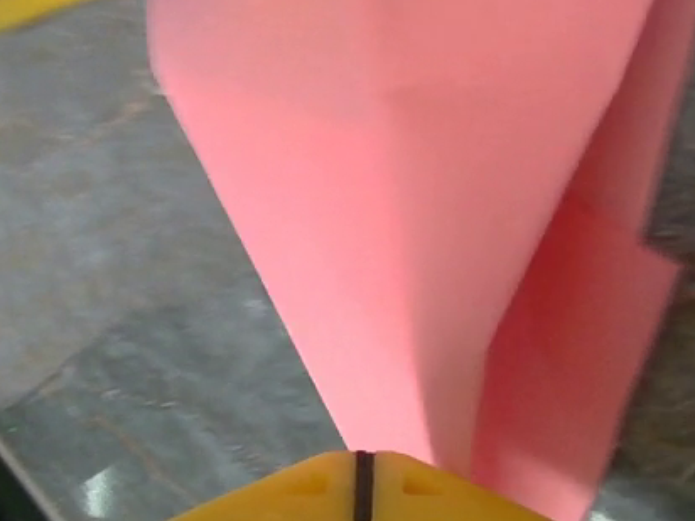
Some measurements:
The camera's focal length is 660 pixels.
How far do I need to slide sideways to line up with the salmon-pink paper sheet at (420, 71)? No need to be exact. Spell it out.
Right seven millimetres.

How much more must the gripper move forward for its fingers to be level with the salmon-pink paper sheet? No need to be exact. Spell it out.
Twenty-four millimetres.

